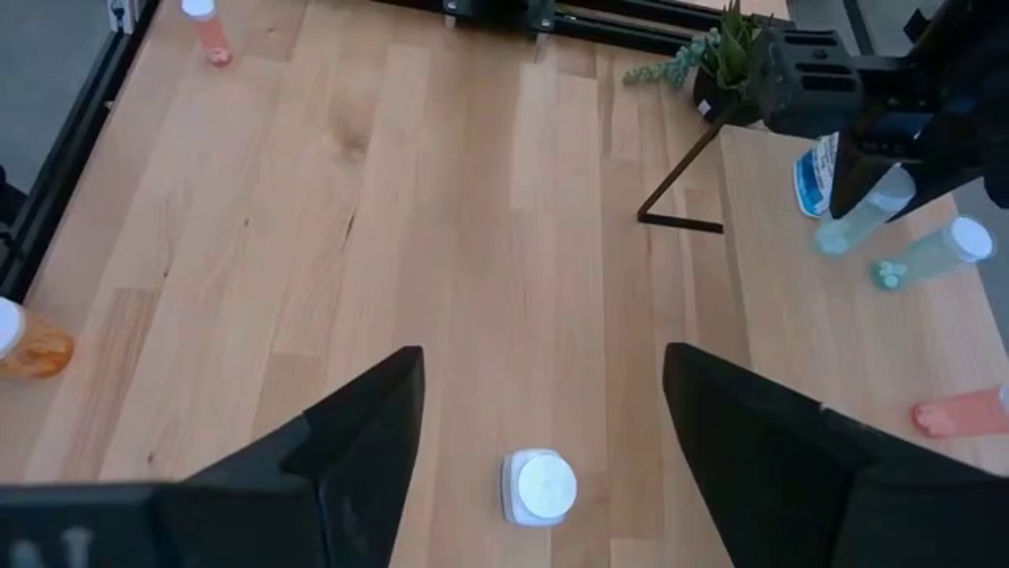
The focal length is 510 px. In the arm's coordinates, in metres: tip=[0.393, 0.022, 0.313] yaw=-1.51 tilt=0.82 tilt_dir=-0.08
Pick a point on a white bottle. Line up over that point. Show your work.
White bottle: pixel (541, 485)
Going straight down, the gripper lands at: (454, 478)
Offset right in the picture ≈ 0.051 m
Offset up in the picture ≈ -0.009 m
Picture right, in the arm's axes = (cos(yaw), sin(yaw)) = (cos(-1.51), sin(-1.51)) = (0.061, -0.998)
Picture up, in the arm's axes = (-sin(yaw), cos(yaw)) = (0.998, 0.061)
Move = offset right × picture right + offset up × picture up = 0.051 × (0.061, -0.998) + (-0.009) × (0.998, 0.061) = (-0.006, -0.051) m
Goal = tip + move = (0.393, 0.022) + (-0.006, -0.051) = (0.387, -0.029) m
Length of the move = √((-0.006)² + (-0.051)²) = 0.051 m
Already lined up (within 0.02 m)? 0.051 ≥ 0.02, so no
